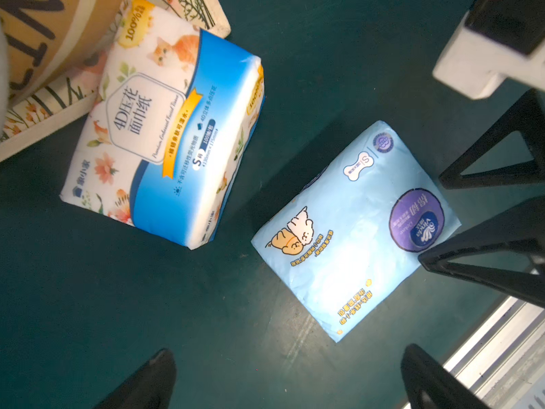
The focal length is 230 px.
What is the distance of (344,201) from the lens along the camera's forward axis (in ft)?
0.536

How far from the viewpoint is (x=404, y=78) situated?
0.734ft

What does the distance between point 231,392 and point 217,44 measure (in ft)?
0.909

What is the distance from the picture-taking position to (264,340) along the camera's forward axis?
0.726ft

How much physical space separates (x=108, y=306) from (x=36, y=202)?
0.107 meters

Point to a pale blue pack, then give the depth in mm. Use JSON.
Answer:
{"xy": [345, 230], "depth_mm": 162}

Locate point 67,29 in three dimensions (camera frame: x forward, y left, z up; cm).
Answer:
(12.3, 10.0, 8.0)

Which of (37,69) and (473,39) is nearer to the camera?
(473,39)

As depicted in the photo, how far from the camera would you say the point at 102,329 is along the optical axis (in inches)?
8.60

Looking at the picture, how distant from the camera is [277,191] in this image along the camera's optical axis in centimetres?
22.1

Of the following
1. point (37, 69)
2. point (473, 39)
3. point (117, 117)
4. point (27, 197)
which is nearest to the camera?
point (473, 39)

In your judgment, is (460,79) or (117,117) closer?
(460,79)

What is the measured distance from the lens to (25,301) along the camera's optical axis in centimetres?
21.7

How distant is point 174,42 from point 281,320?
0.734ft

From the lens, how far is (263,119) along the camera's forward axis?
221 mm

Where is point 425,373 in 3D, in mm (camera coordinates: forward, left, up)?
(71, -52, -53)

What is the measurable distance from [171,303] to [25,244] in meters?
0.136

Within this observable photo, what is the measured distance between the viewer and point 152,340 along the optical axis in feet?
0.720
